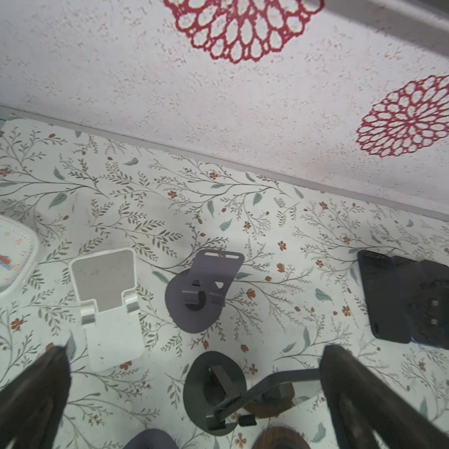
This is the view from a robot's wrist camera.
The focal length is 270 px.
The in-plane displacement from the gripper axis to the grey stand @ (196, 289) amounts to 0.9 centimetres left and 14.5 centimetres down.
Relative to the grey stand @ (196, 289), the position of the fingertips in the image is lower.
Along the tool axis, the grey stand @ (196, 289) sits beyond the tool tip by 19.0 centimetres.
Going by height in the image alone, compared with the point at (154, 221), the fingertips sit lower.
